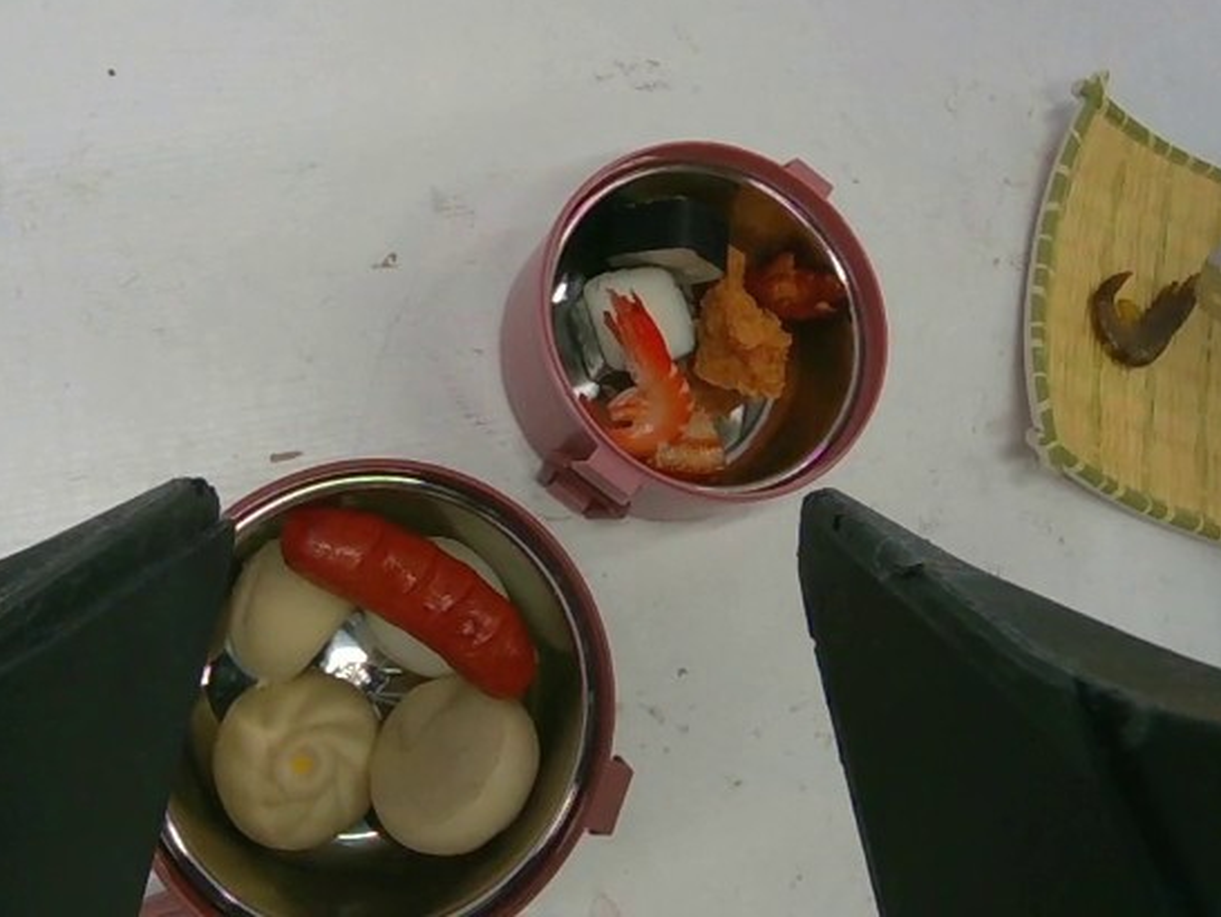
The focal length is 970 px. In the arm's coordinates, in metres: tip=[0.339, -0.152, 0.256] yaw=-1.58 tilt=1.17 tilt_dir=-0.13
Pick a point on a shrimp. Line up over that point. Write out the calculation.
Shrimp: pixel (647, 412)
Spot straight below the gripper: (387, 580)
Gap right in the image ≈ 0.106 m
Gap up in the image ≈ 0.074 m
Image right, in the arm's axes = (cos(yaw), sin(yaw)) = (cos(-1.58), sin(-1.58)) = (-0.009, -1.000)
Image up, in the arm's axes = (-sin(yaw), cos(yaw)) = (1.000, -0.009)
Move = gap right * image right + gap up * image up = 0.106 * (-0.009, -1.000) + 0.074 * (1.000, -0.009) = (0.073, -0.107) m
Target = tip + move = (0.339, -0.152) + (0.073, -0.107) = (0.412, -0.259) m
Length of the move = sqrt(0.073^2 + (-0.107)^2) = 0.130 m
Lined up before moving (within 0.02 m)? 0.130 >= 0.02, so no
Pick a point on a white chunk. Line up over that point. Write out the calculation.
White chunk: pixel (396, 643)
Spot straight below the gripper: (387, 580)
Gap right in the image ≈ 0.008 m
Gap up in the image ≈ -0.018 m
Image right, in the arm's axes = (cos(yaw), sin(yaw)) = (cos(-1.58), sin(-1.58)) = (-0.009, -1.000)
Image up, in the arm's axes = (-sin(yaw), cos(yaw)) = (1.000, -0.009)
Move = gap right * image right + gap up * image up = 0.008 * (-0.009, -1.000) + (-0.018) * (1.000, -0.009) = (-0.018, -0.008) m
Target = tip + move = (0.339, -0.152) + (-0.018, -0.008) = (0.321, -0.160) m
Length of the move = sqrt((-0.018)^2 + (-0.008)^2) = 0.01970 m
Lined up before moving (within 0.02 m)? 0.01970 < 0.02, so yes
